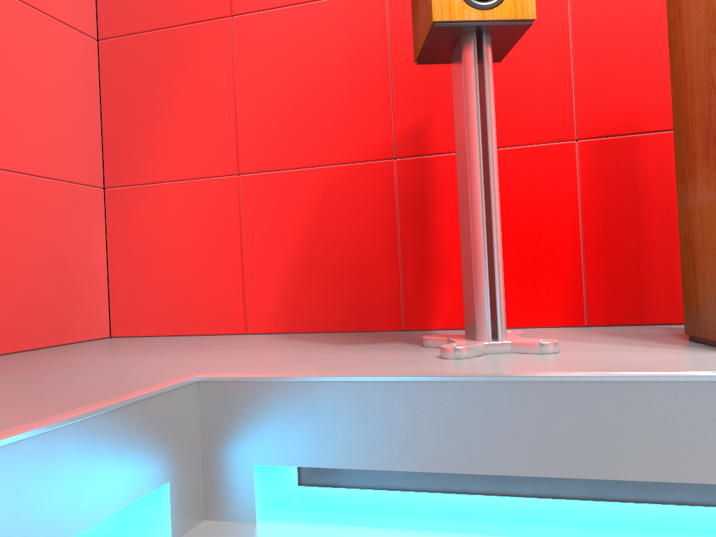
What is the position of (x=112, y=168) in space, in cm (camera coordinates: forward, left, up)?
(207, 82, 33)

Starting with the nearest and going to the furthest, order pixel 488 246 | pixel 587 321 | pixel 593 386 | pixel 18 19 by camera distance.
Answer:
pixel 593 386, pixel 488 246, pixel 587 321, pixel 18 19

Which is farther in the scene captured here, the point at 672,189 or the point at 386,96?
the point at 386,96

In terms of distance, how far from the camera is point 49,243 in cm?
183

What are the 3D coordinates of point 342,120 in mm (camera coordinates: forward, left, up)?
(1845, 47, 440)

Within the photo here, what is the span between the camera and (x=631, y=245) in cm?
162

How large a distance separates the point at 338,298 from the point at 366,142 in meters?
0.47

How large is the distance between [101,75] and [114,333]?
0.87m

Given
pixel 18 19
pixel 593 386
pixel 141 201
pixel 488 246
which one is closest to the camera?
pixel 593 386

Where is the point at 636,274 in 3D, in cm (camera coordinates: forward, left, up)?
(162, -73, -2)

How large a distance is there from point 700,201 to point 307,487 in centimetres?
94

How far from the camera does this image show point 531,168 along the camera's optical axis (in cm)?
169

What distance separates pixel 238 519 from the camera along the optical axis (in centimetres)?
107

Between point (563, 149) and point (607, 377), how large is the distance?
3.04 ft

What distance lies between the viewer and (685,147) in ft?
4.03

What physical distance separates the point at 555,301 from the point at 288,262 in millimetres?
785

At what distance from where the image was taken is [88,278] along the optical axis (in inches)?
78.2

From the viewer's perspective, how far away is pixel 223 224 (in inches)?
77.0

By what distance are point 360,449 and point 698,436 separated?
19.5 inches

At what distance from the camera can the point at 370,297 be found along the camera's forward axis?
1.82 metres

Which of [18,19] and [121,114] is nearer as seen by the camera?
[18,19]

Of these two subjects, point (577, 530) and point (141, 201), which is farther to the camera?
point (141, 201)

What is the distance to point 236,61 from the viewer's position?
1943 millimetres
